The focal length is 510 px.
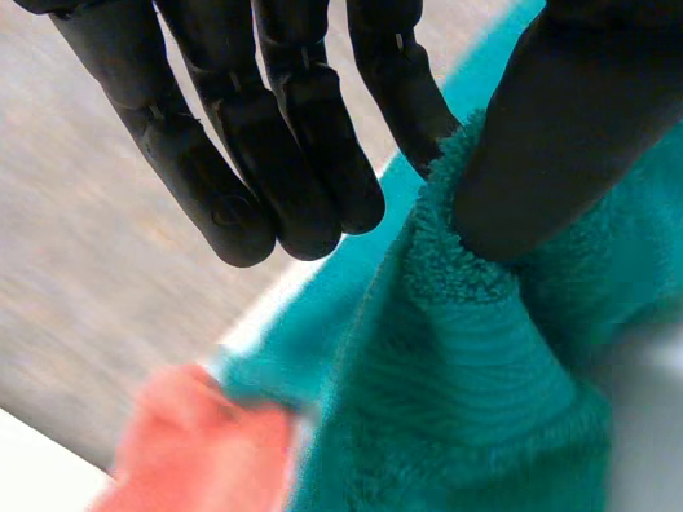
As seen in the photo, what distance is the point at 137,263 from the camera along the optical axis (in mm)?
587

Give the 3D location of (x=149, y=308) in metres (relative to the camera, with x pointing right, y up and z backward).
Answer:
(-0.223, -0.061, -0.600)

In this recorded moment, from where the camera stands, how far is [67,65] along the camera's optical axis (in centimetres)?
53.8

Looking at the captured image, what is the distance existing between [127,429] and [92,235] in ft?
0.786

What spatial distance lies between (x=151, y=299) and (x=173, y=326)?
0.136 ft

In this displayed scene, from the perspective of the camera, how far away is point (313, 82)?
133 millimetres

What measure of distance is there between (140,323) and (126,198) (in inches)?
5.75

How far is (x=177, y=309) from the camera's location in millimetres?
608

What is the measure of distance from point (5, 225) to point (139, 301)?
0.155 metres

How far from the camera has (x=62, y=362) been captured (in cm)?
58.8

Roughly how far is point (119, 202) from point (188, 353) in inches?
7.64

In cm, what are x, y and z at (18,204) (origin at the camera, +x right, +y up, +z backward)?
(-34.1, 5.4, -55.0)

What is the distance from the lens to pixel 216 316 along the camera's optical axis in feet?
2.034

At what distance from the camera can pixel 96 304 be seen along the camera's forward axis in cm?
58.5

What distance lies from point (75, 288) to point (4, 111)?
0.641 feet

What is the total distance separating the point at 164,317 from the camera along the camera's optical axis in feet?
1.988

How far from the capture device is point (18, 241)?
1.823 ft

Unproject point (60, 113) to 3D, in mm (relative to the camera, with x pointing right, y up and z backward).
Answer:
(-294, 149, -544)
